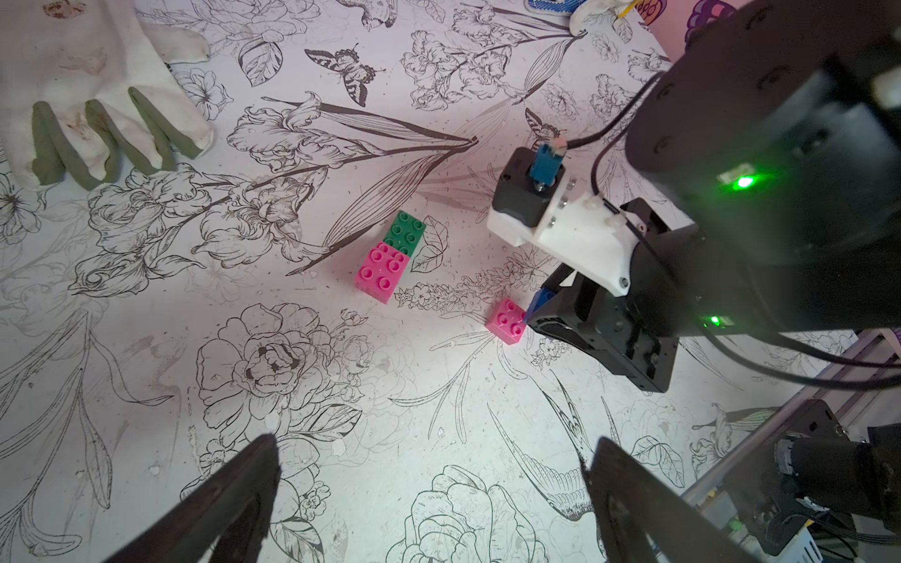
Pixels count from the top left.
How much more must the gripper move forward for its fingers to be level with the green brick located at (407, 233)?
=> 234 millimeters
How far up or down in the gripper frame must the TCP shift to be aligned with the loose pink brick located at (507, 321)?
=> Down: 88 millimeters
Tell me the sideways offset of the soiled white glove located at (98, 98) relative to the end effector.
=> Left: 307 millimeters
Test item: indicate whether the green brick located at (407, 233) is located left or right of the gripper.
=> Left
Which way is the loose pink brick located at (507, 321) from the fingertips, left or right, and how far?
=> Right: 69 millimeters
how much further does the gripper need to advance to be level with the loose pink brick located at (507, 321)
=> 193 millimeters
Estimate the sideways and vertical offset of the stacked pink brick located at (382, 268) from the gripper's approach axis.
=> Left: 43 millimeters; down: 22 millimeters
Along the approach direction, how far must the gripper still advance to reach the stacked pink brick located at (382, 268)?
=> 167 millimeters
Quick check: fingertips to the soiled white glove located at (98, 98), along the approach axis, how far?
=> 262 millimeters
